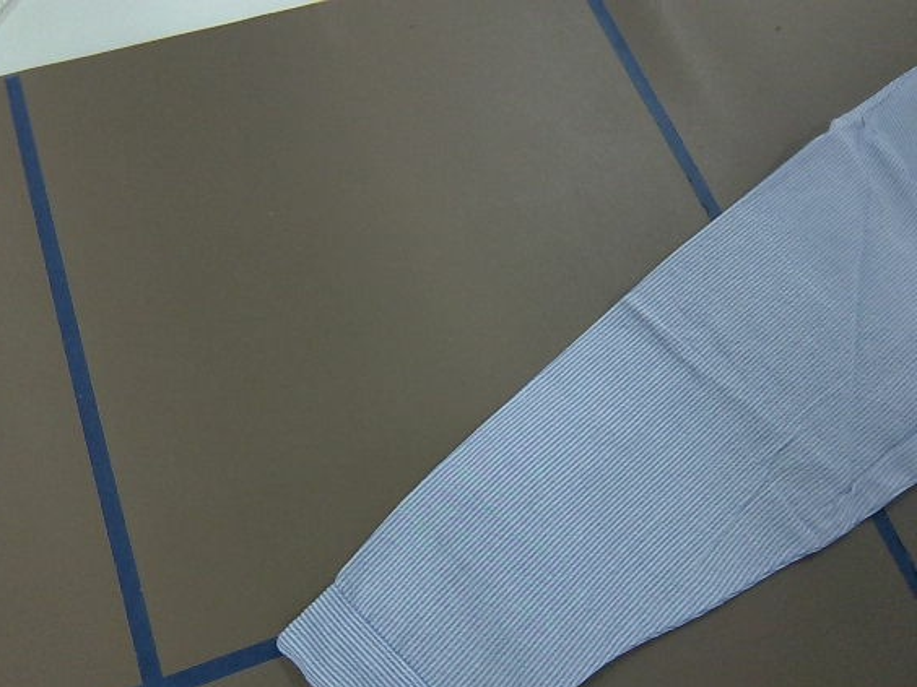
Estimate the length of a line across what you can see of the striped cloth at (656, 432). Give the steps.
Real size ≈ 16.4 cm
Endpoints: (580, 338), (771, 572)
Apparent size = sqrt((771 - 580)^2 + (572 - 338)^2) = 302 px
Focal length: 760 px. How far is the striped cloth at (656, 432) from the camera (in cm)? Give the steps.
Depth = focal length * real size / apparent size = 760 * 16.4 / 302 = 41.3 cm
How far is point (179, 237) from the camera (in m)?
0.456
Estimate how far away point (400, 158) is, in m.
0.483
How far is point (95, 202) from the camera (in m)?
0.461
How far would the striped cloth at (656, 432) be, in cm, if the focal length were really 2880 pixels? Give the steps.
Depth = focal length * real size / apparent size = 2880 * 16.4 / 302 = 156.4 cm
